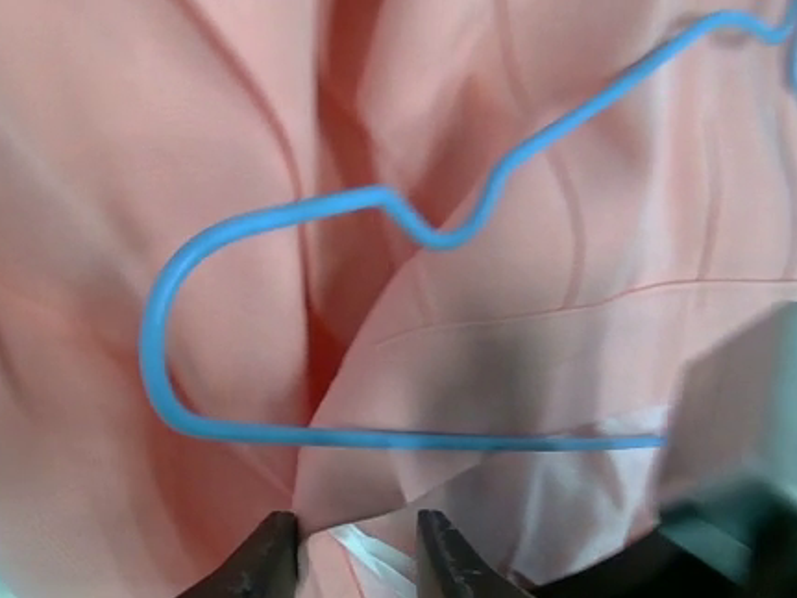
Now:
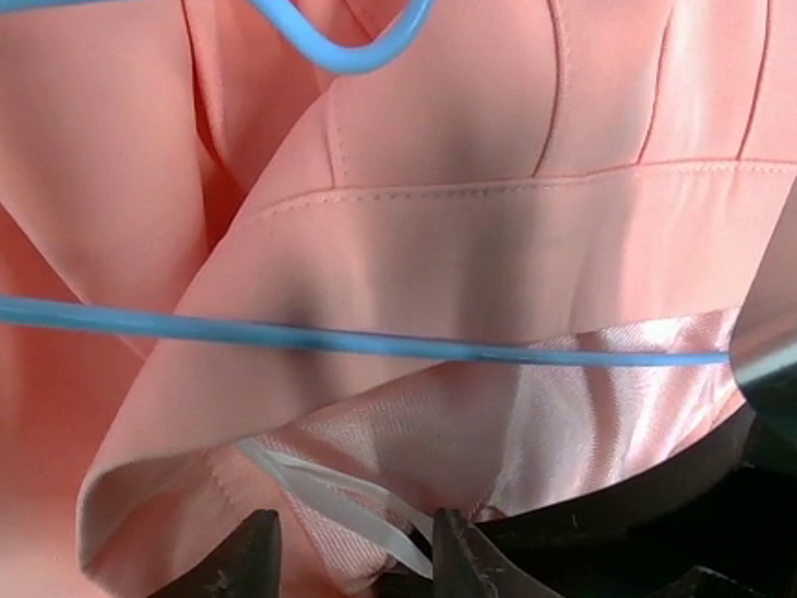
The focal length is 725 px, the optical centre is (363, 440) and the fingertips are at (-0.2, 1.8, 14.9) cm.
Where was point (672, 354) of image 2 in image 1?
[658, 435]
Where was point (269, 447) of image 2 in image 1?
[357, 531]
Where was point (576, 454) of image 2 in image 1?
[586, 530]
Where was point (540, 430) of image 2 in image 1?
[558, 511]
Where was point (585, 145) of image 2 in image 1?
[594, 283]
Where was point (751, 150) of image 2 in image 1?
[709, 274]
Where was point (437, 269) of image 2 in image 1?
[494, 381]
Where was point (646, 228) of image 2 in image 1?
[635, 340]
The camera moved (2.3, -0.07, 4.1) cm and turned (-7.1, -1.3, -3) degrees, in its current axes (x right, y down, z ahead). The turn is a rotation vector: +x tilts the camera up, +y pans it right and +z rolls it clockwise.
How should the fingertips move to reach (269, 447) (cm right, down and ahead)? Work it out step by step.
Match in image 1: (357, 531)
Lens distortion: small
Corrected for the turn = (357, 531) rotated by (7.1, 1.3, 3) degrees = (371, 441)
Shift in x = 371 - 269 = 102 px
Pixels from centre = 371 - 363 = 8 px
Depth = (focal length * move right - pixels from centre * move ahead) / shift = (725 * 2.3 - 8 * 4.1) / 102 = (1667.5 - 32.8) / 102 = 1634.7 / 102 = 16.0 cm
Right of the camera = (x - centre x) * depth / focal length = (269 - 363) * 16.0 / 725 = -2.1 cm
Down from the camera = (y - centre y) * depth / focal length = (447 - 440) * 16.0 / 725 = 0.2 cm
Offset = (right, down, depth) - fingertips = (-2.1, 0.2, 16.0) - (-0.2, 1.8, 14.9) = (-1.9, -1.6, 1.1) cm
Between the fingers? no
